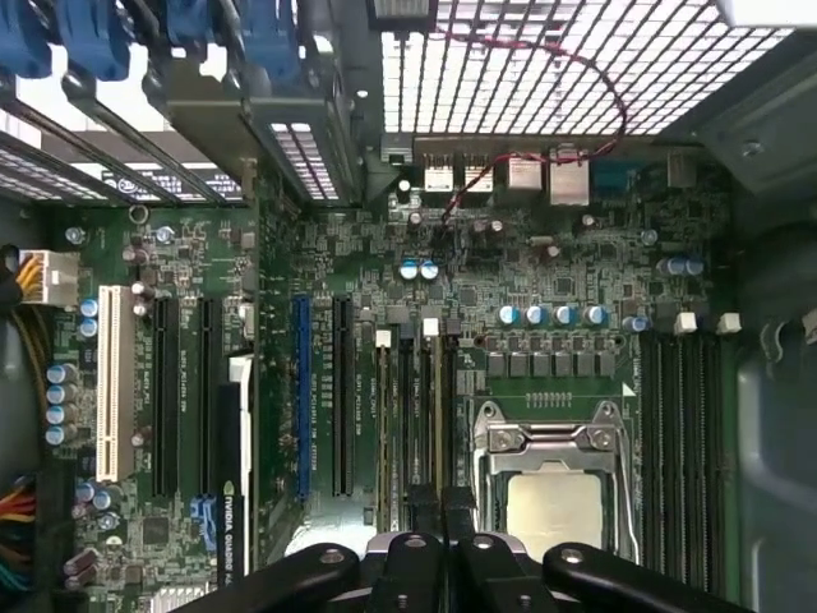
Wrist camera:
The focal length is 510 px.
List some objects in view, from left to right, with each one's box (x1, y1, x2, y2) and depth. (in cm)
- white power connector: [19, 250, 79, 308], 21.4 cm
- green computer motherboard: [42, 163, 739, 613], 22.3 cm
- blue plastic clip: [55, 0, 130, 82], 11.5 cm
- blue plastic clip: [190, 496, 217, 553], 22.0 cm
- blue plastic clip: [240, 0, 300, 84], 11.2 cm

